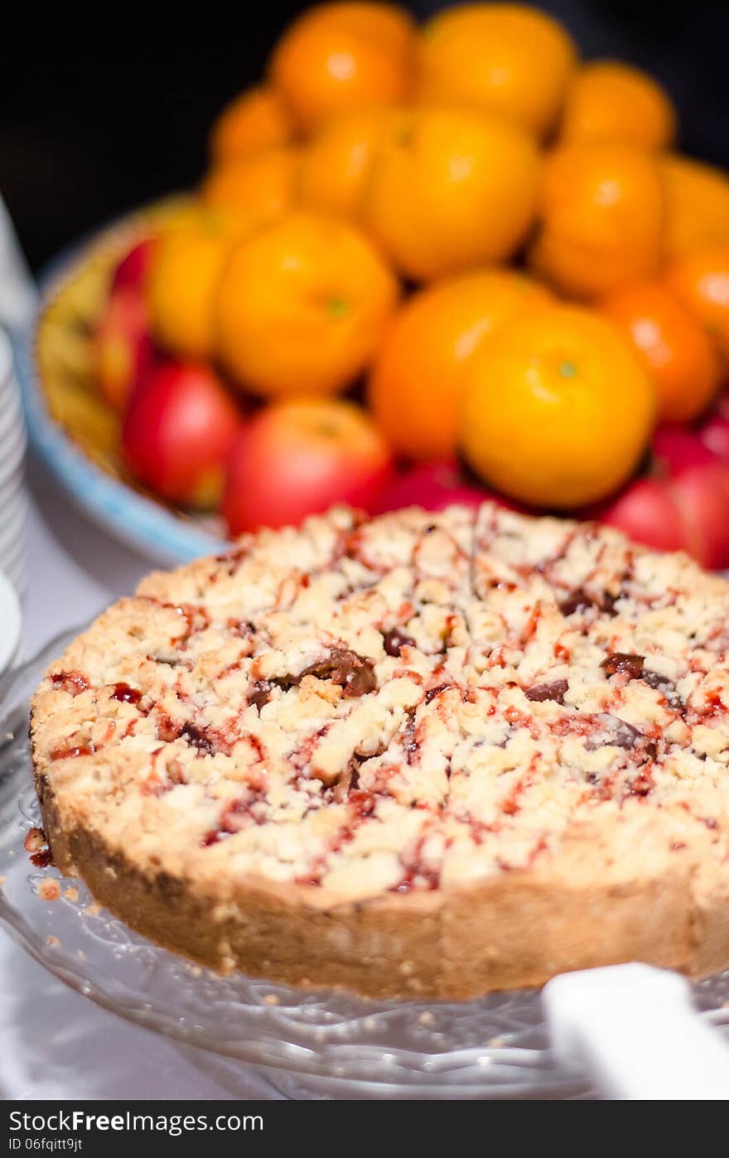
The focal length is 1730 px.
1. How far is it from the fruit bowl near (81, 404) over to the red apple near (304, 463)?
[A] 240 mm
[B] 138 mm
B
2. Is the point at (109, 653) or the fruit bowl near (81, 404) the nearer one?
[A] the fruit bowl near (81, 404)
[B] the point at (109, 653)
B
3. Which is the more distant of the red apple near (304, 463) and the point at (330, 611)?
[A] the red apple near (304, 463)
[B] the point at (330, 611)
A
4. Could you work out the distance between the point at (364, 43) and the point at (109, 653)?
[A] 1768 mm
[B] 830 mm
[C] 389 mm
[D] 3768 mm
C
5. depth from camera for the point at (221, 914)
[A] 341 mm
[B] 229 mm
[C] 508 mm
C
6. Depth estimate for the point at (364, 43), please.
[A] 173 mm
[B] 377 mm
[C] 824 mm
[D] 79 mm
C
